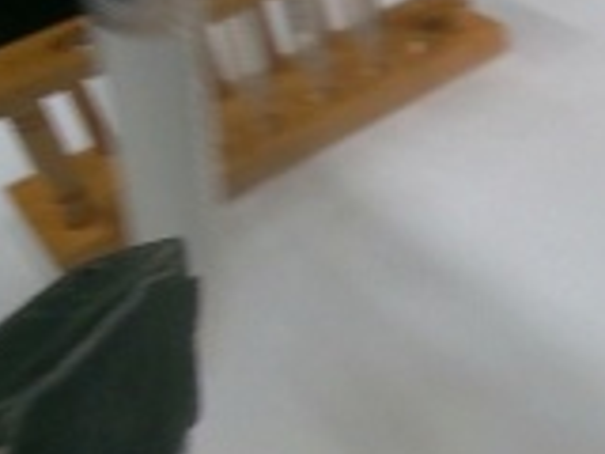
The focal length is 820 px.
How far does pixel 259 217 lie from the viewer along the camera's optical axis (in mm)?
361

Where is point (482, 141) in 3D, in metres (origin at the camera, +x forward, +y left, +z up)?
(0.365, -0.082, 0.039)

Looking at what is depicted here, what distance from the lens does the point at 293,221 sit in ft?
1.159

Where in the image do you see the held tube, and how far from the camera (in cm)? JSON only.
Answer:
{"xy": [149, 24], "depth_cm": 12.1}

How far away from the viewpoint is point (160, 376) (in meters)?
0.084

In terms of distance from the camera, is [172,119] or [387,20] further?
[387,20]

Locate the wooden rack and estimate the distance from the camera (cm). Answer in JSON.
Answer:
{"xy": [247, 104], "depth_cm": 40.0}

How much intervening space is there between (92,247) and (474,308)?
0.157 m

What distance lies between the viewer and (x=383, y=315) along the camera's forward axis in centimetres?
29.9

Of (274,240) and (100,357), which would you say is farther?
(274,240)

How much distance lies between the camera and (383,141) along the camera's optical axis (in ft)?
1.255

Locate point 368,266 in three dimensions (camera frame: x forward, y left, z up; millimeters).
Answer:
(322, -27, -15)

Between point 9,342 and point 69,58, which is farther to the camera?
point 69,58

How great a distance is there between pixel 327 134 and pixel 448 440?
17.5cm

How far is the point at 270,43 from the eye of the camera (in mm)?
413

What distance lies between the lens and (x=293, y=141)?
1.242 feet

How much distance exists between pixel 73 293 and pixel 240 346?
0.748ft

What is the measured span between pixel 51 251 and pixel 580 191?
0.215 metres

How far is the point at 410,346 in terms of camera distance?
0.937ft
